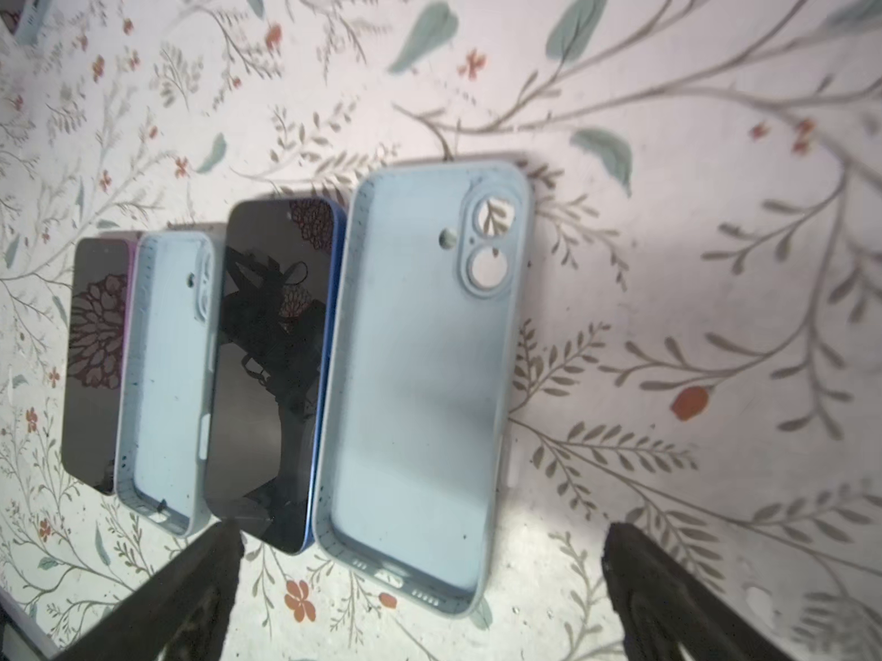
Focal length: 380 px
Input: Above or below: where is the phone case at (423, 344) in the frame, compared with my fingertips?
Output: In the frame, the phone case at (423, 344) is above the fingertips.
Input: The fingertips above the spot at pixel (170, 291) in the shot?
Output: No.
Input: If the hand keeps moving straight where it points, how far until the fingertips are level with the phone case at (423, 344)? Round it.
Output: Something like 7 cm.
